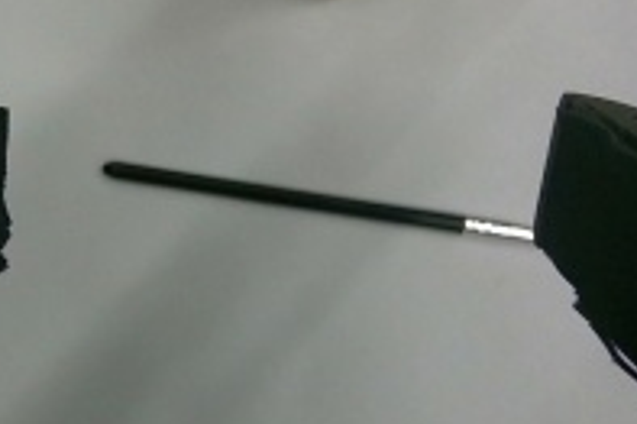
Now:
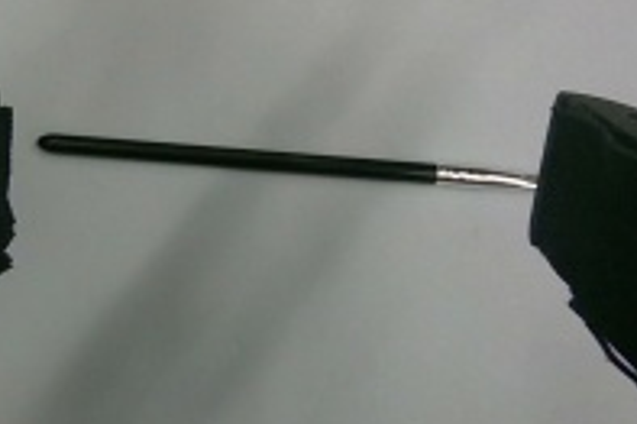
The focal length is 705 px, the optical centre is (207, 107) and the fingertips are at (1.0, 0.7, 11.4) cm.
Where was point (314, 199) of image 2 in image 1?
[344, 238]
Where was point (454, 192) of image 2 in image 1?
[481, 243]
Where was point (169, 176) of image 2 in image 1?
[211, 207]
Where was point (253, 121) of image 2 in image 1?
[291, 164]
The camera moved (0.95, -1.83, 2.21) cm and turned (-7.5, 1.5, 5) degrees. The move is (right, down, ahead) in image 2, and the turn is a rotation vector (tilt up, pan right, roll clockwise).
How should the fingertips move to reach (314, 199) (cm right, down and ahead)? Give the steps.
Match in image 1: (344, 238)
Lens distortion: small
Corrected for the turn = (344, 238) rotated by (7.5, -1.5, -5) degrees = (330, 133)
Parallax in y = 133 - 199 = -66 px
Pixels from centre = 133 - 107 = 26 px
Depth = (focal length * move down - pixels from centre * move ahead) / parallax = (705 * (-1.83) - 26 * 2.21) / (-66) = (-1290.15 - 57.46) / (-66) = -1347.61 / (-66) = 20.4 cm
Right of the camera = (x - centre x) * depth / focal length = (314 - 207) * 20.4 / 705 = 3.1 cm
Down from the camera = (y - centre y) * depth / focal length = (199 - 107) * 20.4 / 705 = 2.7 cm
From the fingertips = (right, down, depth) - fingertips = (3.1, 2.7, 20.4) - (1.0, 0.7, 11.4) = (2.1, 2.0, 9.0) cm
Between the fingers? no
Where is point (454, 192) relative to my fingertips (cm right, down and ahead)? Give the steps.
Match in image 1: (481, 243)
Lens distortion: small
Corrected for the turn = (481, 243) rotated by (7.5, -1.5, -5) degrees = (463, 126)
Parallax in y = 126 - 192 = -66 px
Pixels from centre = 126 - 107 = 19 px
Depth = (focal length * move down - pixels from centre * move ahead) / parallax = (705 * (-1.83) - 19 * 2.21) / (-66) = (-1290.15 - 41.99) / (-66) = -1332.14 / (-66) = 20.2 cm
Right of the camera = (x - centre x) * depth / focal length = (454 - 207) * 20.2 / 705 = 7.1 cm
Down from the camera = (y - centre y) * depth / focal length = (192 - 107) * 20.2 / 705 = 2.4 cm
From the fingertips = (right, down, depth) - fingertips = (7.1, 2.4, 20.2) - (1.0, 0.7, 11.4) = (6.1, 1.7, 8.8) cm
Between the fingers? no
